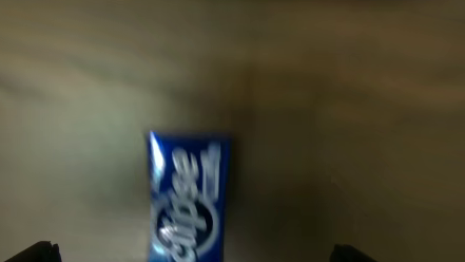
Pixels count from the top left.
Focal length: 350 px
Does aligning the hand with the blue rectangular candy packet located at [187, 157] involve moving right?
no

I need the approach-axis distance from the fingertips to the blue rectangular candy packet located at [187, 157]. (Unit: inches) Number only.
3.6

